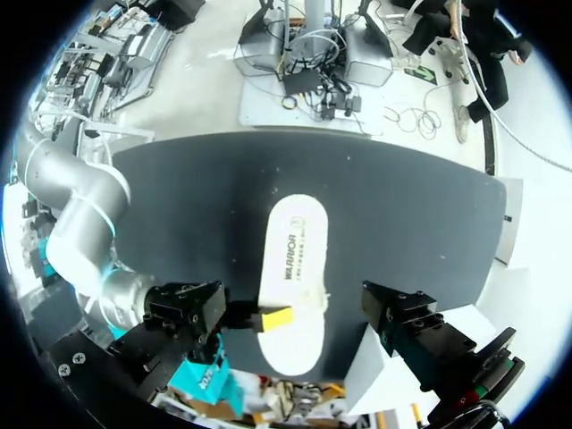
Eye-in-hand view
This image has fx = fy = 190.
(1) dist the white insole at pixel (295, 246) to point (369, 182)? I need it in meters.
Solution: Best guess: 0.194 m.
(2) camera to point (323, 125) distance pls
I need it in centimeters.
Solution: Its depth is about 90.0 cm.
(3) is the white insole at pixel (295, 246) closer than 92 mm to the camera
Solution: Nope.
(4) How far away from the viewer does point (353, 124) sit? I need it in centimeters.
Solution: Estimated at 87.6 cm.
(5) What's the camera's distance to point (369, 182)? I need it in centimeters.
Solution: Roughly 30.8 cm from the viewpoint.
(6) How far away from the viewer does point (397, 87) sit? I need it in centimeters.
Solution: Maybe 85.9 cm.
